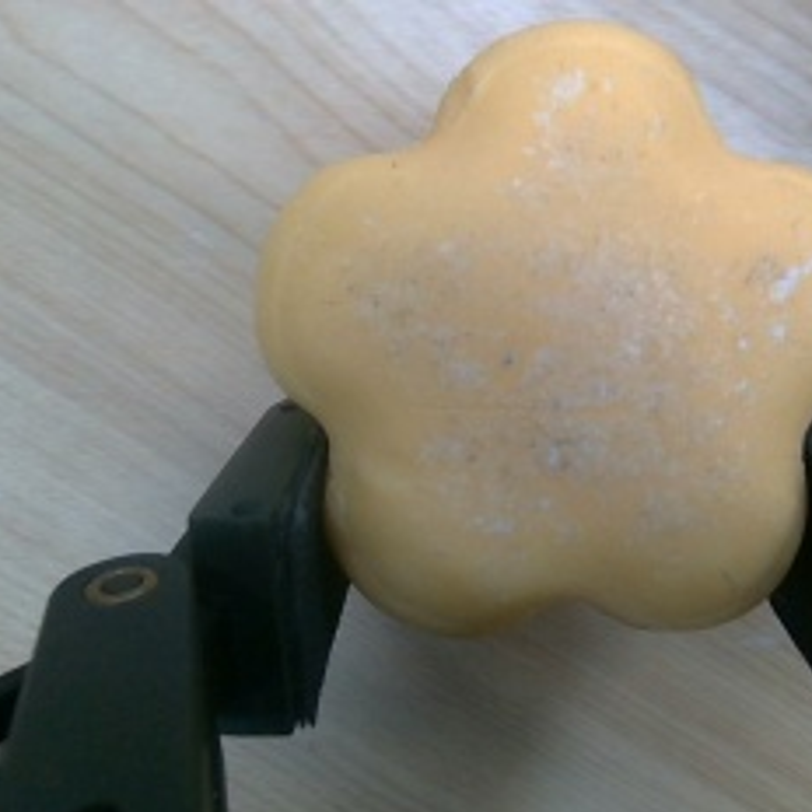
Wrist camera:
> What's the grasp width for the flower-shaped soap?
60 millimeters.
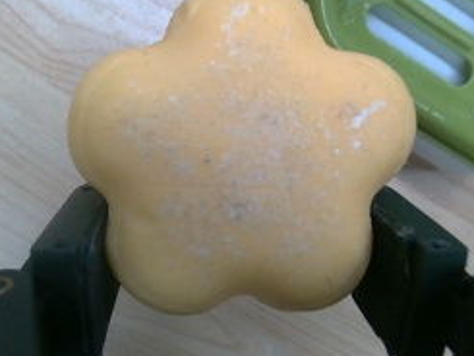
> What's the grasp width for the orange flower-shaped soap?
60 millimeters.
